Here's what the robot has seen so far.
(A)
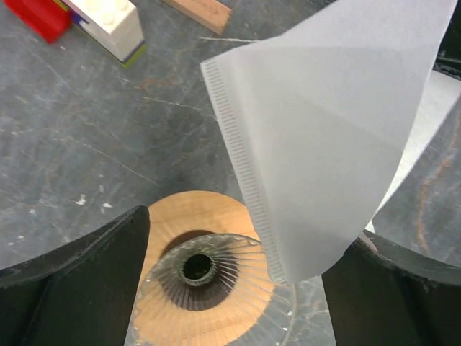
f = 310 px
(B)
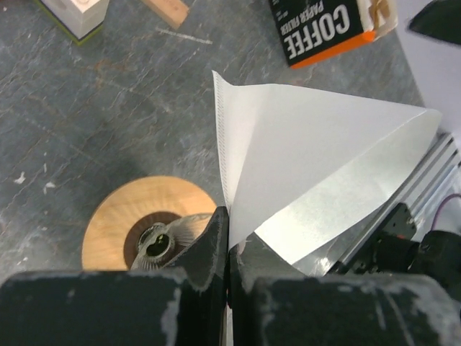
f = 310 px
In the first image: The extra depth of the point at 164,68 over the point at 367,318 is 24 centimeters.
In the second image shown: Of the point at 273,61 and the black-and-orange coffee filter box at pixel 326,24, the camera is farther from the point at 273,61.
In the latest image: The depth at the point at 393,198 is 55 centimeters.
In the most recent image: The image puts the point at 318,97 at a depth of 13 centimeters.
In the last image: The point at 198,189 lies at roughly 27 centimeters from the camera.
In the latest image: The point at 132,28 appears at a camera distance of 34 centimeters.
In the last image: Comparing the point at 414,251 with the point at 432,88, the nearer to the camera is the point at 414,251.
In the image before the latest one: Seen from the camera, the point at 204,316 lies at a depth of 23 centimeters.
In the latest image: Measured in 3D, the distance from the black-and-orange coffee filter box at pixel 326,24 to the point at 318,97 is 27 centimeters.
